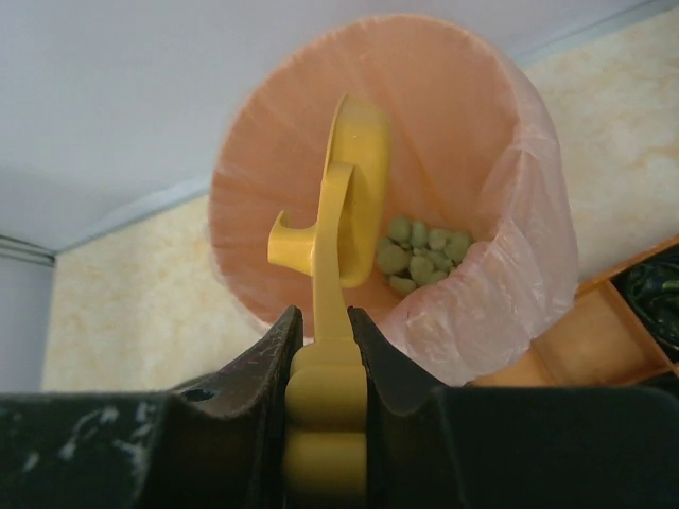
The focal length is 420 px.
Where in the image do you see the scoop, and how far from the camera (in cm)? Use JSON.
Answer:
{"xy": [355, 180], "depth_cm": 18.3}

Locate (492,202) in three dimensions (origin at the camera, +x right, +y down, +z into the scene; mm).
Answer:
(94, -34, 254)

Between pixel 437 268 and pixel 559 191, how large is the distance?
23.4cm

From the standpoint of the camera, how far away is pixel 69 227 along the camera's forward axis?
834 millimetres

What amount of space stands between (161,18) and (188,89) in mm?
102

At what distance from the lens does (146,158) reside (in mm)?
645

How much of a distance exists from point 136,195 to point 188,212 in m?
0.118

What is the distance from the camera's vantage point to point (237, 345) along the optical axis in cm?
59.4

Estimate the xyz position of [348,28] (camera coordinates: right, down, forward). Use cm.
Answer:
(0.7, -16.9, 30.3)

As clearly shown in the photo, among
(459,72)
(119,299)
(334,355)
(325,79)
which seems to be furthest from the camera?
(119,299)

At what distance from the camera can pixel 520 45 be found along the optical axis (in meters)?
0.493

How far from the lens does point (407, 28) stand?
285 millimetres

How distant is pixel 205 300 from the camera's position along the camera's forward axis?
64.4 centimetres

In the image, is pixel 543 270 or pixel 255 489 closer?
pixel 255 489

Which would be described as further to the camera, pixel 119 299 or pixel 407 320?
pixel 119 299

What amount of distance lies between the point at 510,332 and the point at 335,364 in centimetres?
16.4

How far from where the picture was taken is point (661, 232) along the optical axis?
15.29 inches

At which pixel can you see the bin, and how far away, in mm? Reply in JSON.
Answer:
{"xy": [276, 138], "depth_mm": 352}

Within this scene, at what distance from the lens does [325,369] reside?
86 millimetres
